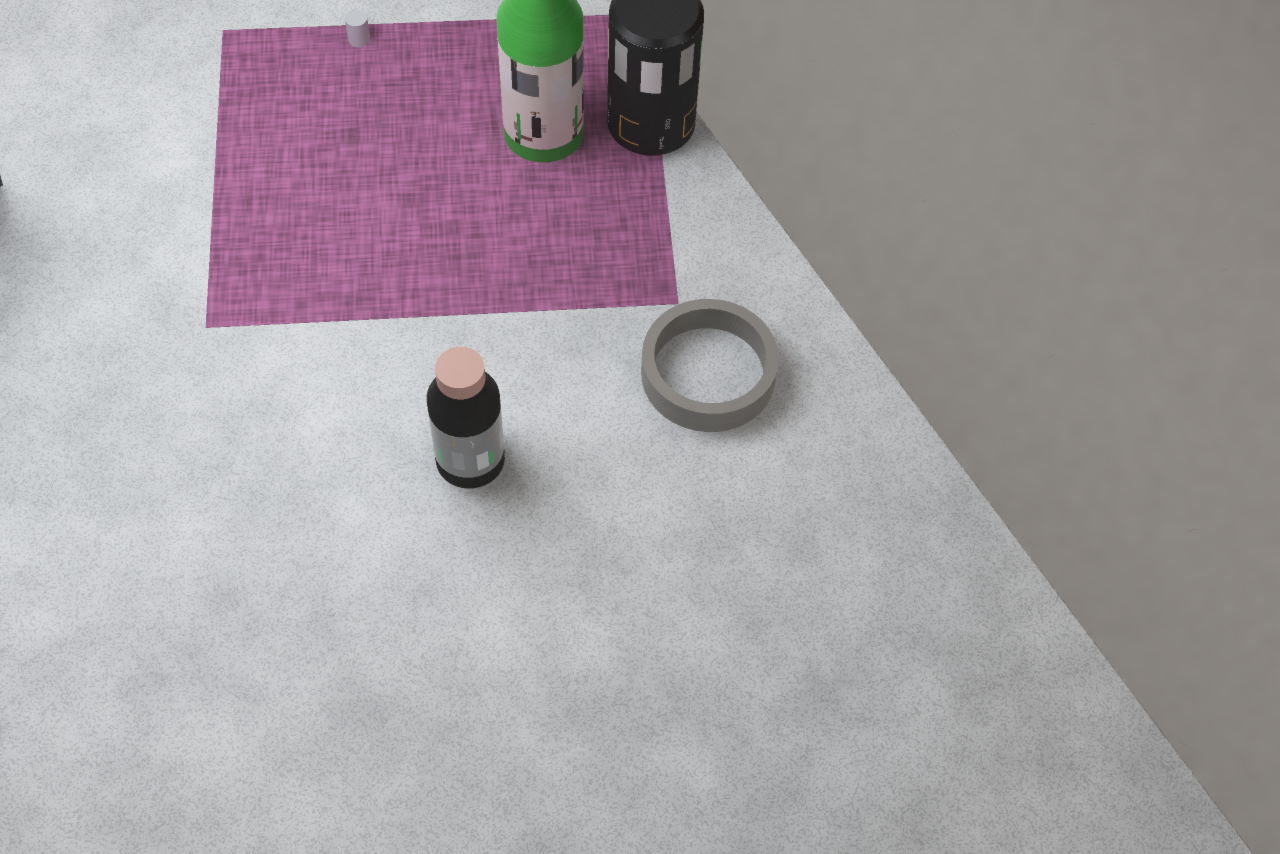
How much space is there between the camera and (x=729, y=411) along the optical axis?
114.3cm

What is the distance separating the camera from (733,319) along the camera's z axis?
1.189m

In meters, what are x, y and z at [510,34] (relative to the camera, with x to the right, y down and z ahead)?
(-0.088, -0.267, 1.175)

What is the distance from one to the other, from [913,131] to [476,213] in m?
1.006

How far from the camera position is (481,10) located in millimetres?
1353

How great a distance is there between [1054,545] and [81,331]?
1.065 m

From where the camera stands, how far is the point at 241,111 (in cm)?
129.4

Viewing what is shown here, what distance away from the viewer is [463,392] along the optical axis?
41.27 inches

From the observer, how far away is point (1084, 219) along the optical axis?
2.061 m

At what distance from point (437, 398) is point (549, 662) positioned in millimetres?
178

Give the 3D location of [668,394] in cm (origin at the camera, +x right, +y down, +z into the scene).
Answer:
(1.9, -2.2, 114.9)

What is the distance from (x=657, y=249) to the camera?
1239 millimetres

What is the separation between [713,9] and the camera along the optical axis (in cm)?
221.9

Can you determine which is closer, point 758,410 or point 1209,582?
point 758,410

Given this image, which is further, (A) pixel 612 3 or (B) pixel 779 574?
(A) pixel 612 3

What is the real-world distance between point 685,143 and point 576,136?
81 mm

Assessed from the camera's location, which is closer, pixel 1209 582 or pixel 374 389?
pixel 374 389
